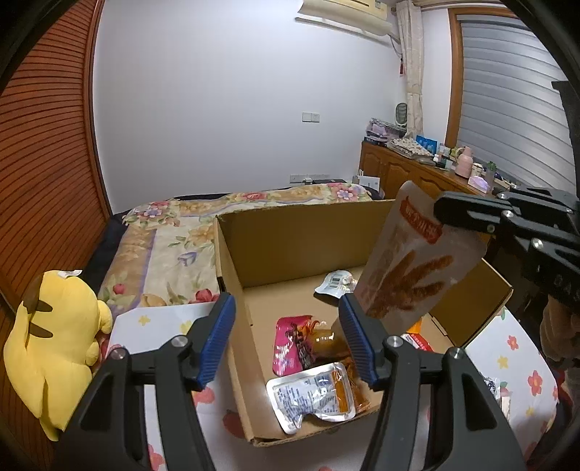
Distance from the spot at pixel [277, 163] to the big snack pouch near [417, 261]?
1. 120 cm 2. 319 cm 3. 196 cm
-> 3
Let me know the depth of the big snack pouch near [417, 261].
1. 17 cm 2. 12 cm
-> 2
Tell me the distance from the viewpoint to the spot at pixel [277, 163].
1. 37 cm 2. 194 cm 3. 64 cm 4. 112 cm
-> 2
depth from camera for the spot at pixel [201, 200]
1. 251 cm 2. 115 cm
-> 2
